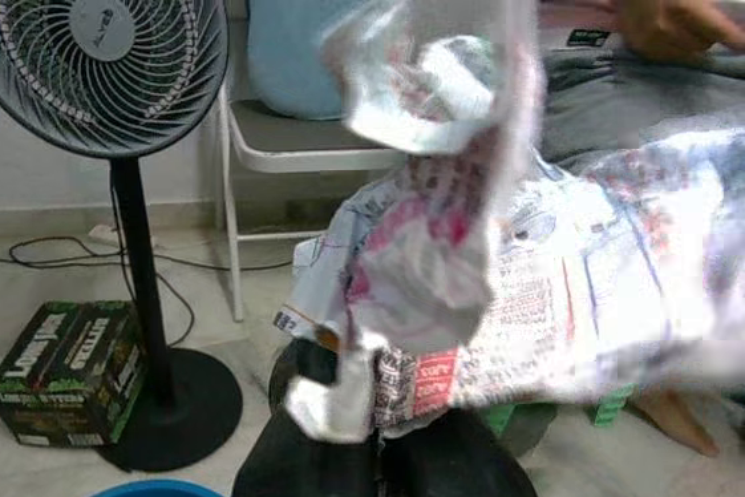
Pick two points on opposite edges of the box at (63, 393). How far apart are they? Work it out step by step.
Real size ≈ 26.1 cm
Endpoints: (63, 302), (63, 445)
Size in pixels = 445 - 302 = 143 px
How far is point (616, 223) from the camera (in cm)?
7.0
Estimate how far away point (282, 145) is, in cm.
104.3
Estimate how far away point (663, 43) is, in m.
0.580
